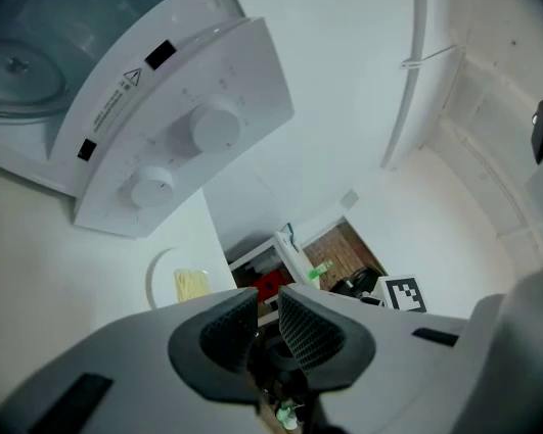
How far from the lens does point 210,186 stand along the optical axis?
0.697 metres

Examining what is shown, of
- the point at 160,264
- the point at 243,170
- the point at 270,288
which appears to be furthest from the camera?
the point at 270,288

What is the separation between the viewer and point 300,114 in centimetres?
60.5

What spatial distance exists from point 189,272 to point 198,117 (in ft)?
0.792

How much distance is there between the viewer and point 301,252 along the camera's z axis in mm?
1674

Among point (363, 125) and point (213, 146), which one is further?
point (363, 125)

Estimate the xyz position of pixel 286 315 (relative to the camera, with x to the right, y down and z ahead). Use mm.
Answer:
(11, 70, 101)

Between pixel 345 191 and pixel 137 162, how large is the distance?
6.092 feet

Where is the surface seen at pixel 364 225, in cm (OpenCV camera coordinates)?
(111.2, 10.4, 169.6)

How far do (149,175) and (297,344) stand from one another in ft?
0.554

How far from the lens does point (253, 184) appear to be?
843 millimetres

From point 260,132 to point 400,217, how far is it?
2.107m

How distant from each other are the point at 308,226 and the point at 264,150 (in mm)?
1383

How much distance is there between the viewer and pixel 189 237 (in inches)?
11.65

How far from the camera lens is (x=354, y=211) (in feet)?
5.805

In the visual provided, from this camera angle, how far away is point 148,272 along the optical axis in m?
0.173

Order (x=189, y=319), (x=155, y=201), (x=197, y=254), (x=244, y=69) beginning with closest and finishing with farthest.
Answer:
(x=189, y=319)
(x=244, y=69)
(x=155, y=201)
(x=197, y=254)

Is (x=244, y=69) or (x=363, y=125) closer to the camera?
(x=244, y=69)

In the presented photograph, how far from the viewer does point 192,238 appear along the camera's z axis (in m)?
0.303

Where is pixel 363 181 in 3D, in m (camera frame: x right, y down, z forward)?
(1.124, -0.430, 1.702)

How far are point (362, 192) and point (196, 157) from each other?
6.618ft

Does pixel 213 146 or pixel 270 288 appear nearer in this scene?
pixel 213 146

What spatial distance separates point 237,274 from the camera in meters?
1.784
